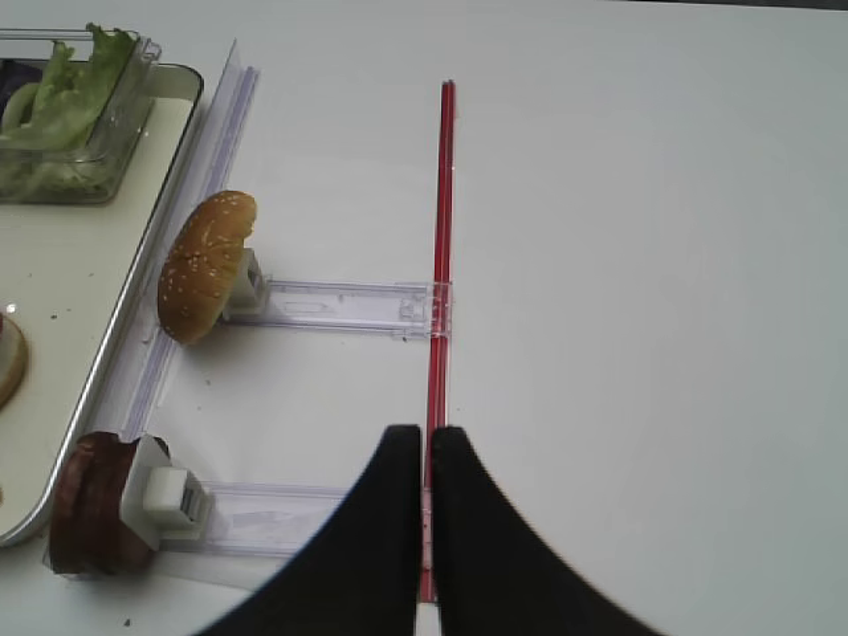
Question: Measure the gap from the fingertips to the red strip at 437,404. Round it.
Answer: 25 centimetres

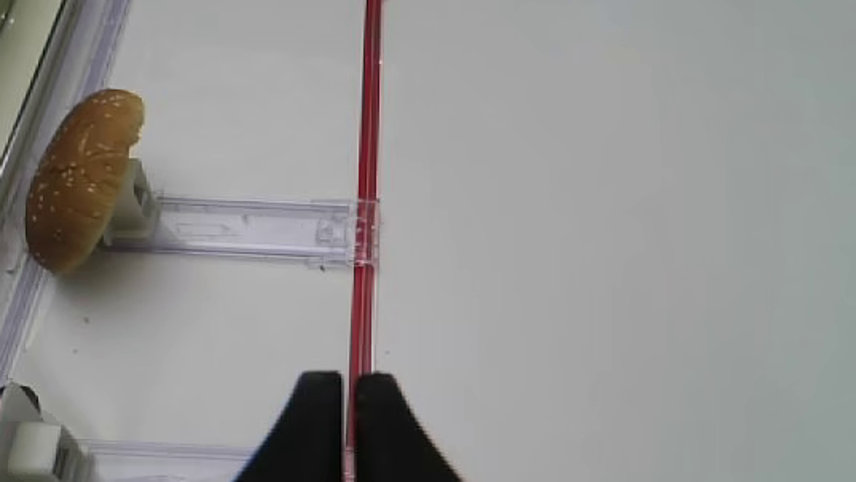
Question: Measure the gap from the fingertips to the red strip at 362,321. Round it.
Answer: 26 centimetres

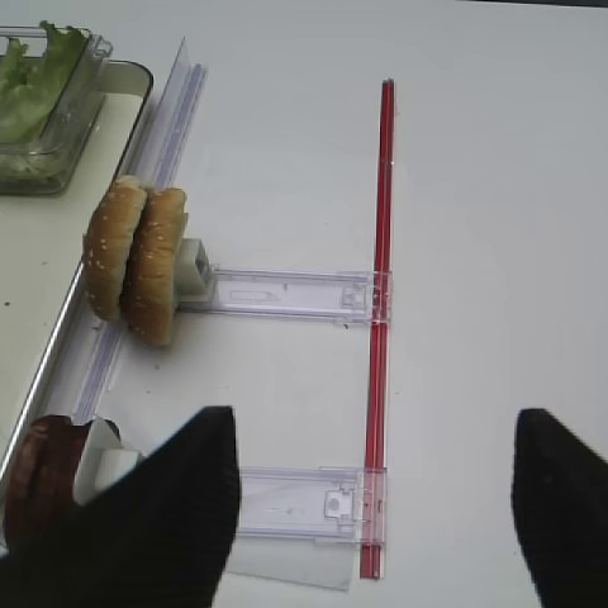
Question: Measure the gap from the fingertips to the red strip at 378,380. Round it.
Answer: 25 centimetres

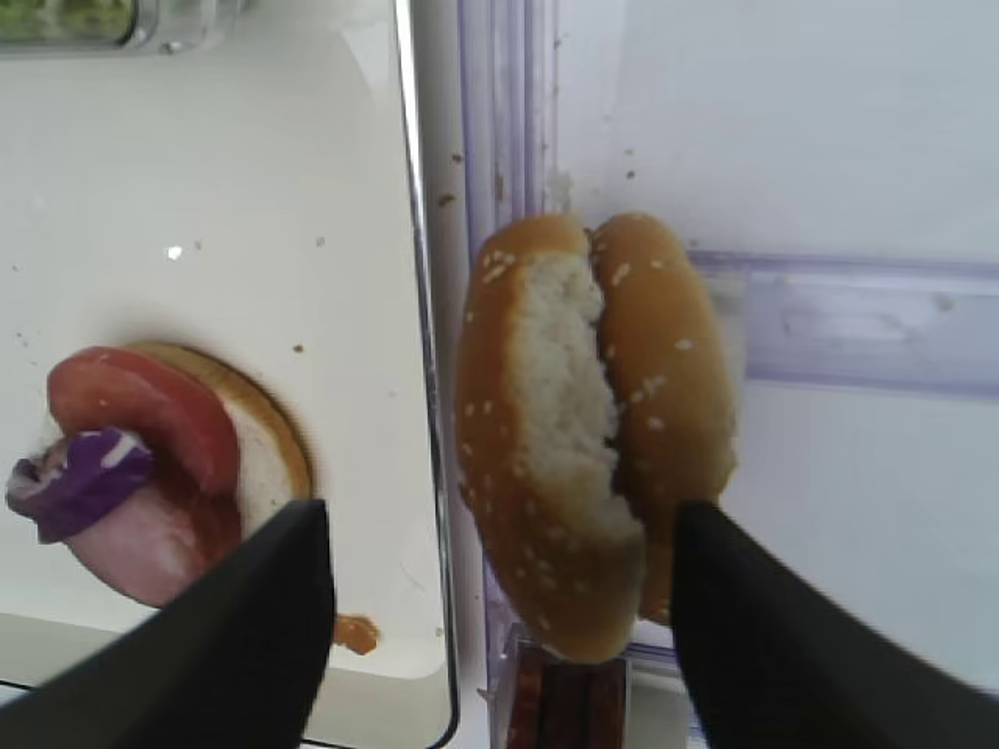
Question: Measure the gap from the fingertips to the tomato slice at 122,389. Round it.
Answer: 14 centimetres

